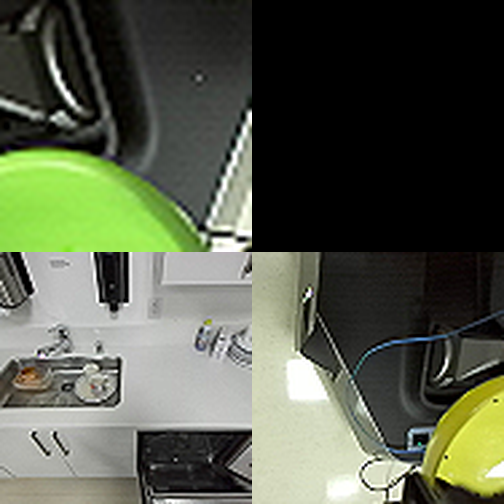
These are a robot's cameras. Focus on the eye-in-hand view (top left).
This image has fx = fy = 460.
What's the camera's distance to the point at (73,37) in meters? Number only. 0.430
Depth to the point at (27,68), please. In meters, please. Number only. 0.384
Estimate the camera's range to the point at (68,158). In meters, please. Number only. 0.169
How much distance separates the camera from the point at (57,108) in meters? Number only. 0.403
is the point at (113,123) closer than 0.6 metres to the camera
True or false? True
